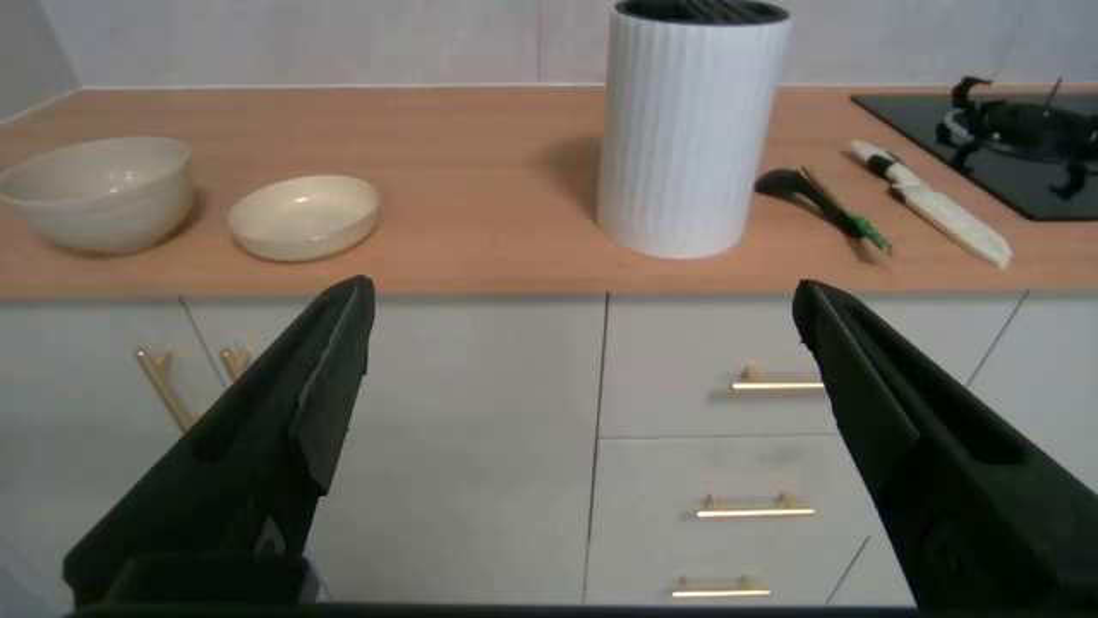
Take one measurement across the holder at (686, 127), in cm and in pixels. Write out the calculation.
True size ≈ 12.9 cm
Endpoints: (604, 122), (765, 132)
Apparent size = √((765 − 604)² + (132 − 122)²) = 161 px
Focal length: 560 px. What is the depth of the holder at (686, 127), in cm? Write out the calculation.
Depth = focal length × true size ÷ apparent size = 560 × 12.9 ÷ 161 = 44.9 cm
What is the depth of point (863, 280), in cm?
47.8
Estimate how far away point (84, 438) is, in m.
0.642
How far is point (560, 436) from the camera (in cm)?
62.5
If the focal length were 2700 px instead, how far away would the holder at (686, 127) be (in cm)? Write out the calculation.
Depth = focal length × true size ÷ apparent size = 2700 × 12.9 ÷ 161 = 216.3 cm
